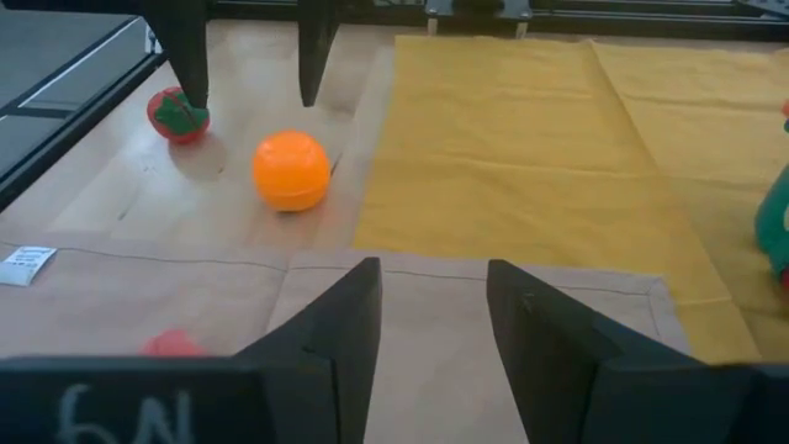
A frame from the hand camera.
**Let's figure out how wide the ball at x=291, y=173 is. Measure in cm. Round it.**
5

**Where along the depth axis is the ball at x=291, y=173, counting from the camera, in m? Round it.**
0.26

